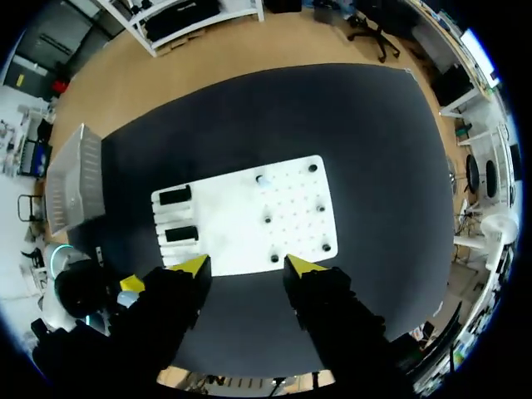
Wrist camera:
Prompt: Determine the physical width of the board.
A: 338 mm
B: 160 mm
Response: B

